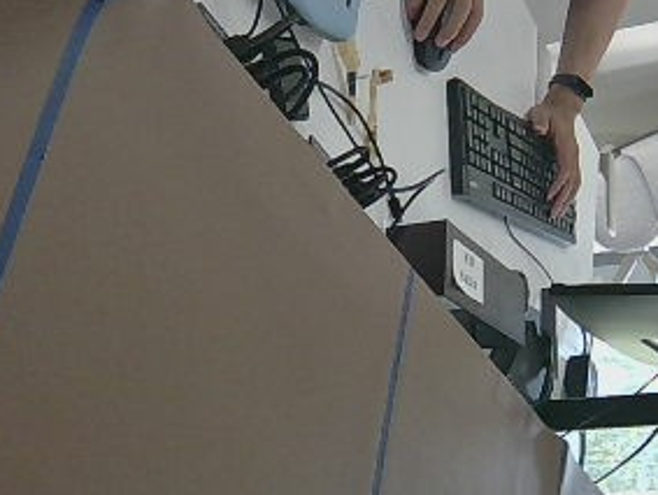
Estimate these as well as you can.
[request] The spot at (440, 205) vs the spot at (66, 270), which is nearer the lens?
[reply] spot at (66, 270)
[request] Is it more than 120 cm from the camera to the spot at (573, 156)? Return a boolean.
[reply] true
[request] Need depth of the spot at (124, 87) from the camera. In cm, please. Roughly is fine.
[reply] 61
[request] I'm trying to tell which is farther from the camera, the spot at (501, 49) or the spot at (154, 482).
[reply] spot at (501, 49)
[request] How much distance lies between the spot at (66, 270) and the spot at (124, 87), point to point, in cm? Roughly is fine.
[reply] 12
